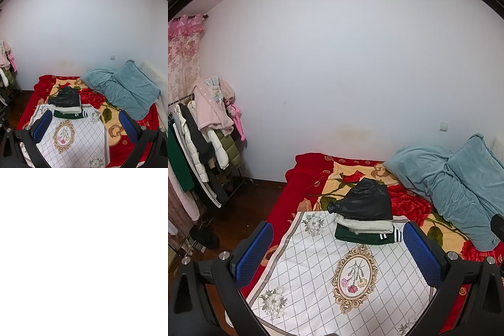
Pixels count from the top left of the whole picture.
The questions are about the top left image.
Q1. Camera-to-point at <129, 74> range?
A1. 108 cm

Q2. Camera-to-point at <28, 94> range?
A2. 167 cm

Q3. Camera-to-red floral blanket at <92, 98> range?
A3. 115 cm

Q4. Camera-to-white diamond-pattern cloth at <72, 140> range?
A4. 67 cm

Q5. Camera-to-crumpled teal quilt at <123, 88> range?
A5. 104 cm

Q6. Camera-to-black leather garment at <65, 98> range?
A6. 93 cm

